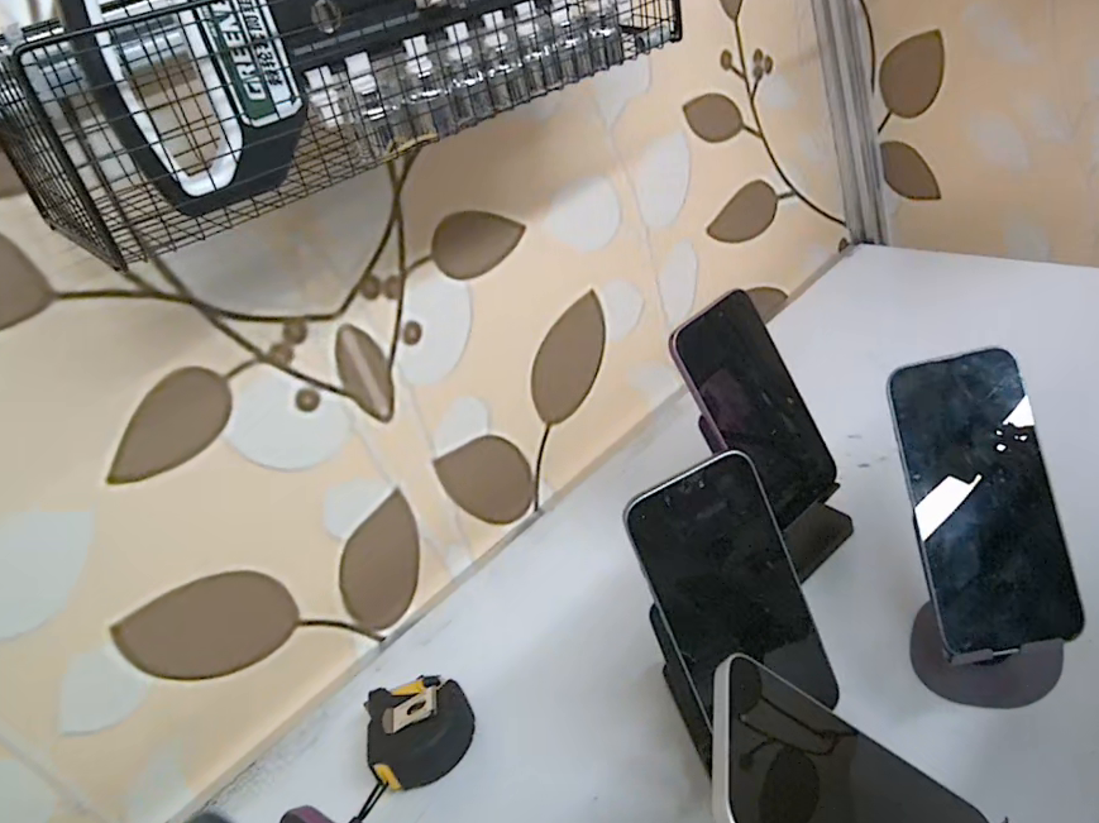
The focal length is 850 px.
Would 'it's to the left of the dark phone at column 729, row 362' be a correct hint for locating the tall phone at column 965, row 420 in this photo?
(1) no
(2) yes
(1) no
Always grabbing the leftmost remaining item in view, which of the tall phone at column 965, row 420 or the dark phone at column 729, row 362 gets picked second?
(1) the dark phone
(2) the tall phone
(2) the tall phone
